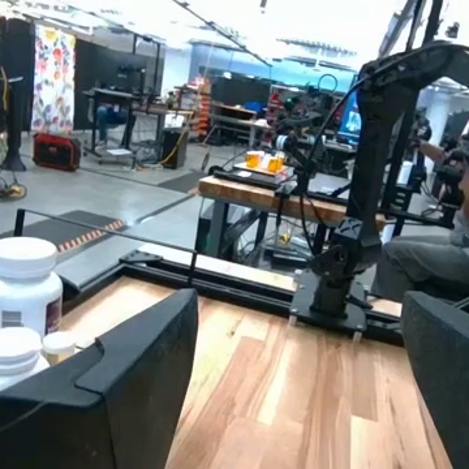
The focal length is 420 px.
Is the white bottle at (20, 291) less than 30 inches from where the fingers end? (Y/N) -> Y
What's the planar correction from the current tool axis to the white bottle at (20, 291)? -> left by 8.5 inches, then down by 4.1 inches
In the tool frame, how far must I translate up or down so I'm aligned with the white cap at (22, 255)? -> down by 3.1 inches
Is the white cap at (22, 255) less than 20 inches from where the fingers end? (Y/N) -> Y
